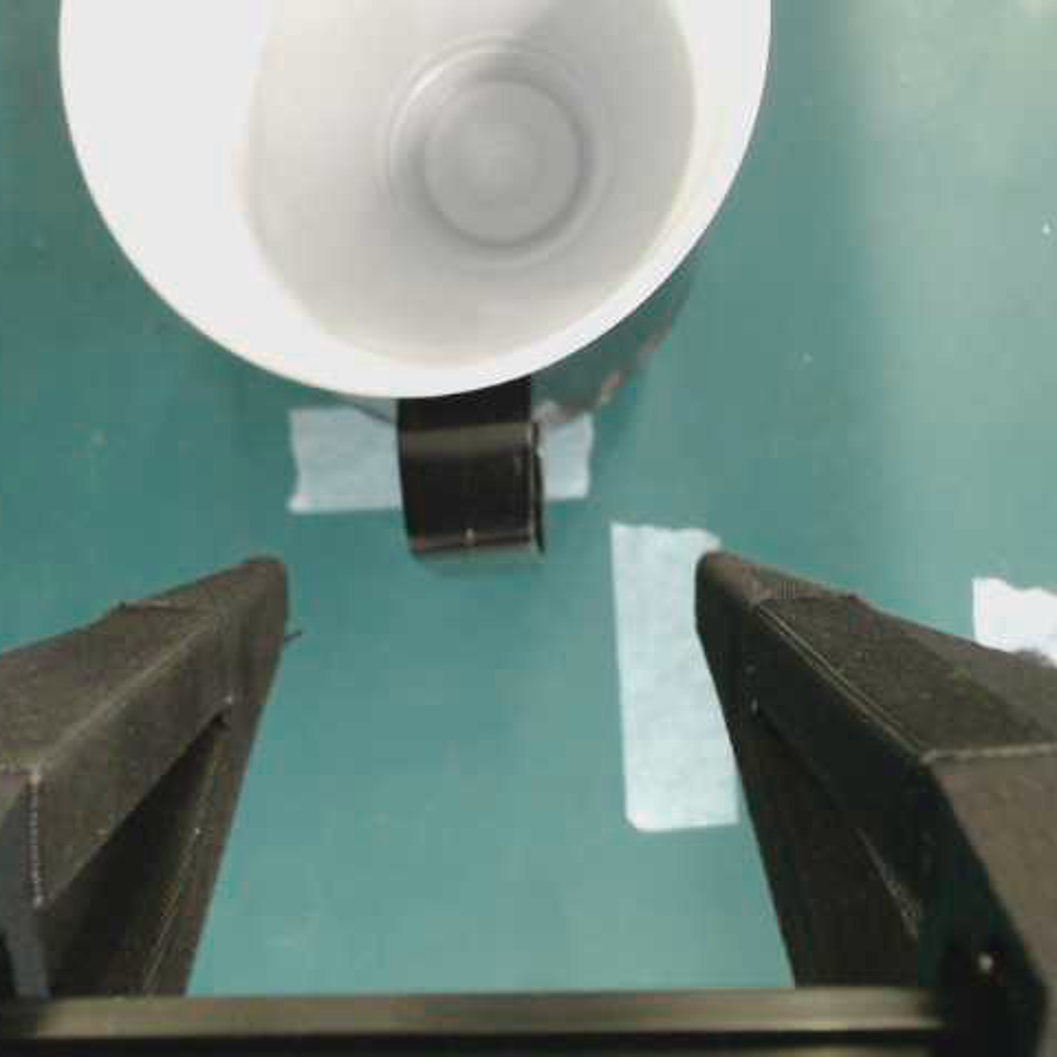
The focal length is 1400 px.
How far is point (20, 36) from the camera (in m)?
0.25
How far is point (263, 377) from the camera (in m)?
0.24
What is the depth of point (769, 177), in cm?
23.5
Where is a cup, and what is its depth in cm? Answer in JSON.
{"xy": [421, 177], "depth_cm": 22.6}
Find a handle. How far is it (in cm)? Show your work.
Position in the image: (472, 474)
Edge pixels: (400, 471), (541, 463)
Size in the image = √((541 − 400)² + (471 − 463)²) = 141 px
True size ≈ 1.8 cm
Depth = focal length × true size / size in the image = 1400 × 1.8 / 141 = 17.9 cm
